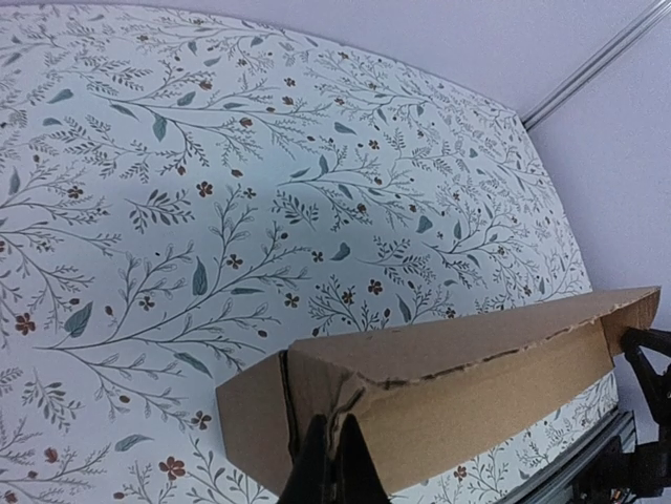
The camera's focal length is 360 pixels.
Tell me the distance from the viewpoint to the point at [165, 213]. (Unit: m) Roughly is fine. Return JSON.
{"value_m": 0.30}

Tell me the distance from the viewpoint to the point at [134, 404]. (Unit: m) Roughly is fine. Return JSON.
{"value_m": 0.23}

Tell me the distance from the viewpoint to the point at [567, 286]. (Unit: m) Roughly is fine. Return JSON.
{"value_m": 0.55}

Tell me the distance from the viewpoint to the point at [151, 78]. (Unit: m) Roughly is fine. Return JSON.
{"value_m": 0.35}

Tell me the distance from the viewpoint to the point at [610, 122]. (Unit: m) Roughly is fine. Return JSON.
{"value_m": 0.60}

